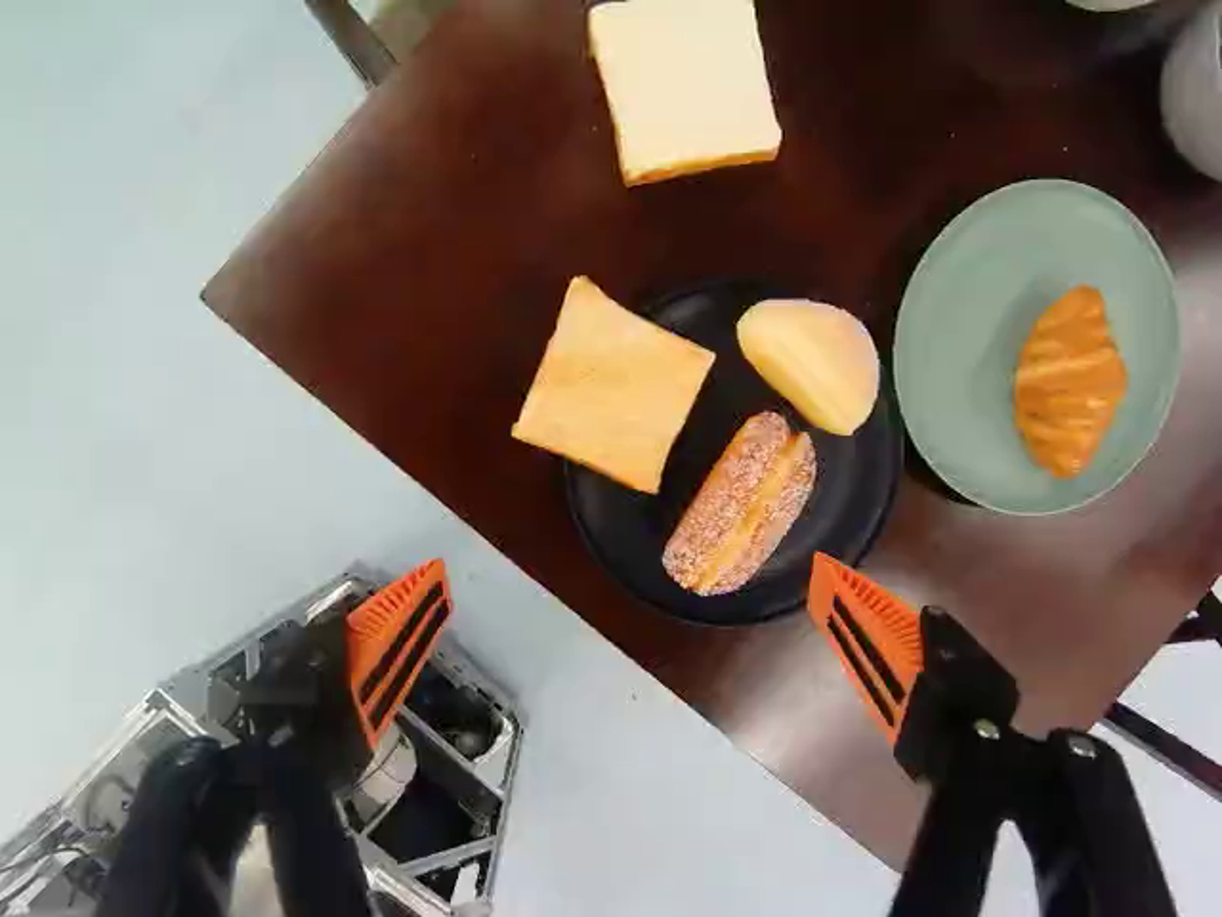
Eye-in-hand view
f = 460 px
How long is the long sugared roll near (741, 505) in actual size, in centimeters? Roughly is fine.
13 cm
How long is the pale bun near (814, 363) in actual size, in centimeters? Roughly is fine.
10 cm
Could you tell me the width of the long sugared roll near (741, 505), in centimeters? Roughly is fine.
6 cm
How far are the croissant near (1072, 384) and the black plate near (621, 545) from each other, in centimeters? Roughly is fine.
35 cm
